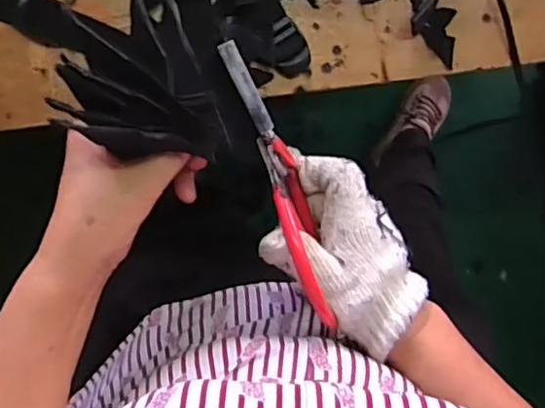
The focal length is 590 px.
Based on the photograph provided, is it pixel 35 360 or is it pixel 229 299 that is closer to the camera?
pixel 35 360

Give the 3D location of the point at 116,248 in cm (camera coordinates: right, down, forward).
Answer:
(-9.3, 2.6, 35.5)

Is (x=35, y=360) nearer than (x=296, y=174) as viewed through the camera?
Yes

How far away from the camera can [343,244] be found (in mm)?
387

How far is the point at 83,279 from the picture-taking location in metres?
0.348

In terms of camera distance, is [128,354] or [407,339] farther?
[128,354]

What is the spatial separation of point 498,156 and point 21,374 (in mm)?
1081

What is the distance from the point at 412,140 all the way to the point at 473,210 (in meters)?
0.240

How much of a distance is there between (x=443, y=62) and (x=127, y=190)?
281 mm

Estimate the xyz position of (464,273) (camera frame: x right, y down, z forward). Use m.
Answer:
(0.397, 0.144, 1.226)

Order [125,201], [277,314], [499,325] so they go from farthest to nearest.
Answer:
1. [499,325]
2. [277,314]
3. [125,201]

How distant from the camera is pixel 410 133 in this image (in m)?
1.126

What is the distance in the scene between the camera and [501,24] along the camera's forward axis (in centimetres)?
47.7

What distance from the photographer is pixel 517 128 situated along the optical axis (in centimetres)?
120.3

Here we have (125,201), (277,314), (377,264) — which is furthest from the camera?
(277,314)

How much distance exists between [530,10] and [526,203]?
806mm

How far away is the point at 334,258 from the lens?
38.5 cm

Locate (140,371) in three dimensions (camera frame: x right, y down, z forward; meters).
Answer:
(-0.096, 0.122, 0.430)

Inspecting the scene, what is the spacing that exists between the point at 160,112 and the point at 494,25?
303 mm

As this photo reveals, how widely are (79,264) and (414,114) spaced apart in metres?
0.896

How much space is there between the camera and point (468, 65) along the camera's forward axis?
0.478 meters

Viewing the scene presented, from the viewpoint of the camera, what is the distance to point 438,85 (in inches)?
45.42

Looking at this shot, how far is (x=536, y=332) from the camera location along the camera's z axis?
1.169 m
